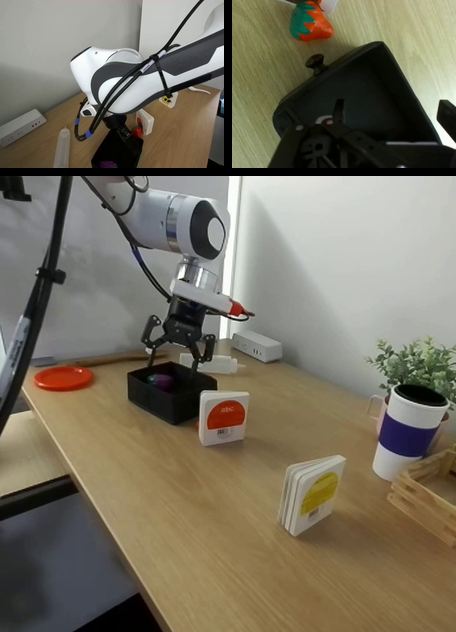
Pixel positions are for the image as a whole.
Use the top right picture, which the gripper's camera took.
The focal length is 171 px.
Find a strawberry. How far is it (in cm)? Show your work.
Position in the image: (311, 22)
Edges: (289, 23), (325, 18)
Size in the image = √((325 − 289)² + (23 − 18)²) = 36 px
Physical size ≈ 3.9 cm
Distance from the camera = focal length × physical size / size in the image = 171 × 3.9 / 36 = 18.5 cm
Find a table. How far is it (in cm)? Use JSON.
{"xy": [258, 74], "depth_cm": 20.5}
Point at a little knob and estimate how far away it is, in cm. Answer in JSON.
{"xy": [315, 61], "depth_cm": 18.4}
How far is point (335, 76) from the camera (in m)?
0.228
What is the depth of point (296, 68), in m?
0.216
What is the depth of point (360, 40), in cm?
23.8
